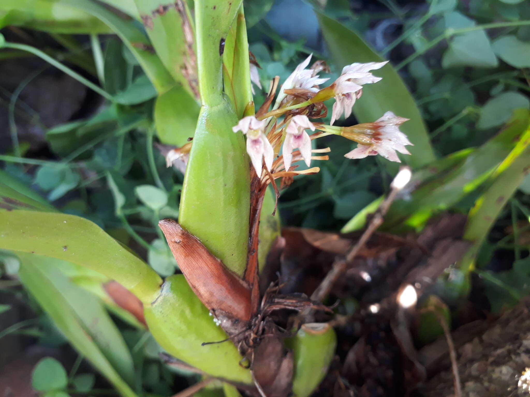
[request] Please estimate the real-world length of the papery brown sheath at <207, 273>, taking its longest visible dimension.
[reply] I'd say 4.2 centimetres.
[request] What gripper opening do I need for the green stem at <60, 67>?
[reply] Close to 0.3 centimetres.
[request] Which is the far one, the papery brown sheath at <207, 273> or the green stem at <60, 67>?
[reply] The green stem, I'd say.
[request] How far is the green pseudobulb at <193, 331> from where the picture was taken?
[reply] Estimated at 13.3 centimetres.
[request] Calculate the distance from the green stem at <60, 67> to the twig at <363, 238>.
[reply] Just about 16.5 centimetres.
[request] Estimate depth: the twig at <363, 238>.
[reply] About 17.5 centimetres.
